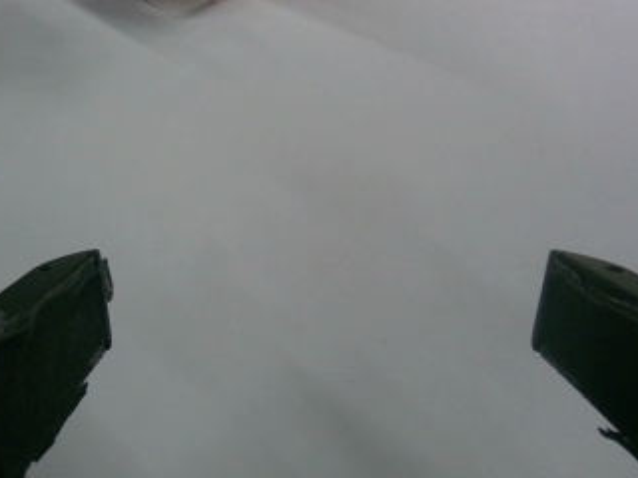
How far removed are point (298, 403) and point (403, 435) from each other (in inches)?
1.53

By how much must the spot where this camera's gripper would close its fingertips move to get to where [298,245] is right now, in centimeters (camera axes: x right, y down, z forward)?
(-0.9, -0.5, 8.5)

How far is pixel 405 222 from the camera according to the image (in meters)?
0.21

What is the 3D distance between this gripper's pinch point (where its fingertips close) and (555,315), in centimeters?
5.3

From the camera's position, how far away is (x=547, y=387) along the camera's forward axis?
0.17m

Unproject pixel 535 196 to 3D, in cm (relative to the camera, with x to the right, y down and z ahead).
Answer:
(10.5, -2.1, 22.1)

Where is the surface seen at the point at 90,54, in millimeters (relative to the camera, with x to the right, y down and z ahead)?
(-153, -124, 276)

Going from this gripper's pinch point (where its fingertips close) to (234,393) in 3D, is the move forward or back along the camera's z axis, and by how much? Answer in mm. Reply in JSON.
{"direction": "forward", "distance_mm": 49}

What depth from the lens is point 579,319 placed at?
0.08m

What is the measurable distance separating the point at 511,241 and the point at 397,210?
5.2cm

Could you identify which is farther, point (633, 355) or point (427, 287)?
point (427, 287)

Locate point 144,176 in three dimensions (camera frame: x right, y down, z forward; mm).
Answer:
(-91, -33, 218)

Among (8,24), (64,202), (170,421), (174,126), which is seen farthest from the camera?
(8,24)

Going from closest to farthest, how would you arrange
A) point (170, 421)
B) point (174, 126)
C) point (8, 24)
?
point (170, 421)
point (174, 126)
point (8, 24)

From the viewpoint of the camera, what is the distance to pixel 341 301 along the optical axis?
18.3 centimetres

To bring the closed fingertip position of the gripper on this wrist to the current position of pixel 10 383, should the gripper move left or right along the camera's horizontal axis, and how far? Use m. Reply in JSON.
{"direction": "left", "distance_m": 0.042}

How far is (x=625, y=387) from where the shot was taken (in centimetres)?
7.3

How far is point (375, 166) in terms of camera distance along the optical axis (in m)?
0.23

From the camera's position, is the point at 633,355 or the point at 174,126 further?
the point at 174,126

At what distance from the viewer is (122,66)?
27.0cm

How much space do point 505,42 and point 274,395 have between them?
275 millimetres

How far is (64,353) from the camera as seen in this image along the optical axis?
0.07 metres

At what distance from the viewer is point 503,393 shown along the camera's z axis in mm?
166

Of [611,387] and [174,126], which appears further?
[174,126]

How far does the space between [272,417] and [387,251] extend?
0.09m

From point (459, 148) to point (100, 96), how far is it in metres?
0.21

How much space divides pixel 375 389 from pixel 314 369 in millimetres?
24
